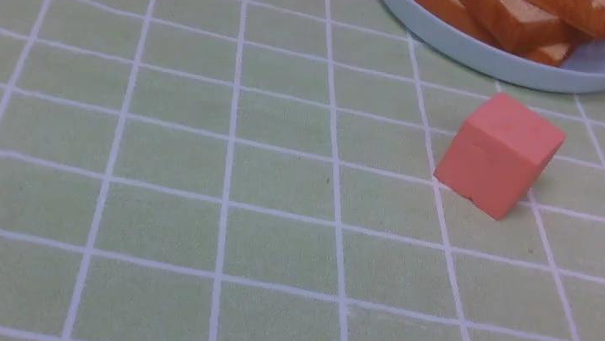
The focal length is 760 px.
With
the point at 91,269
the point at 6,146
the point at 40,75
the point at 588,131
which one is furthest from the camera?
the point at 588,131

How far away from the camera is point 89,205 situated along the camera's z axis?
27.0cm

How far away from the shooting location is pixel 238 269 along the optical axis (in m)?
0.27

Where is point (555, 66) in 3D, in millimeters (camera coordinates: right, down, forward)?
(134, -55, 428)

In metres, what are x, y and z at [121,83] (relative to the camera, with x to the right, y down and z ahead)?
(-0.078, -0.038, 0.328)

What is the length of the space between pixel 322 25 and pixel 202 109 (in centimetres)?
10.9

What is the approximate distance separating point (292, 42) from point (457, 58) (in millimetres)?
93

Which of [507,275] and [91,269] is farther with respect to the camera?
[507,275]

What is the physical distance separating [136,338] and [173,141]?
3.92 inches

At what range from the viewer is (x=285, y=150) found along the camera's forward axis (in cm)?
32.5

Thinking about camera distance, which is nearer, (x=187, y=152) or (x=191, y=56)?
(x=187, y=152)

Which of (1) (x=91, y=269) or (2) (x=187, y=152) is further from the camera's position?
(2) (x=187, y=152)

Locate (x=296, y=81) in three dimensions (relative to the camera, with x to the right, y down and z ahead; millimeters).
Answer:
(-3, -42, 366)

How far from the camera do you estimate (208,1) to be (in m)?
0.40

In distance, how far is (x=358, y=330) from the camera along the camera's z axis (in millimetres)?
263

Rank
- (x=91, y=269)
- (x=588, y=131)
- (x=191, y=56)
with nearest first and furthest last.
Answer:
1. (x=91, y=269)
2. (x=191, y=56)
3. (x=588, y=131)

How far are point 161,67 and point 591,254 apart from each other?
0.660ft

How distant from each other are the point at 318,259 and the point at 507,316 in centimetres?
7.3

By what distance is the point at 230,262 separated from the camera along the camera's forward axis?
0.27 m

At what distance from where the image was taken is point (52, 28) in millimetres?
342

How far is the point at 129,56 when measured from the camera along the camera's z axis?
0.34m

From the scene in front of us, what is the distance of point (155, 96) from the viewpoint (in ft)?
1.07

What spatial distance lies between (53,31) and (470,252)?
0.20 m
